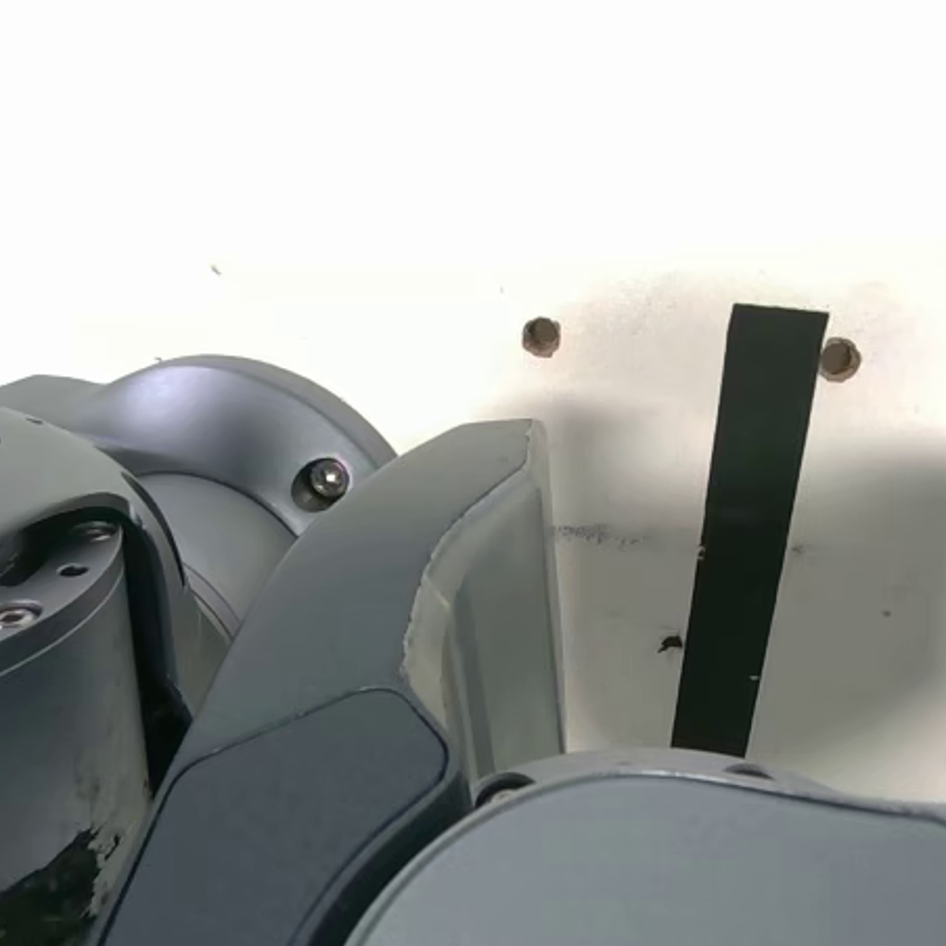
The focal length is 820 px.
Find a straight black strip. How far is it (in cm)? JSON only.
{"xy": [748, 524], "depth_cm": 19.1}
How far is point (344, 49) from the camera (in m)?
0.165
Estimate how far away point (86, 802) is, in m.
0.112
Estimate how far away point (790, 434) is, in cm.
18.1
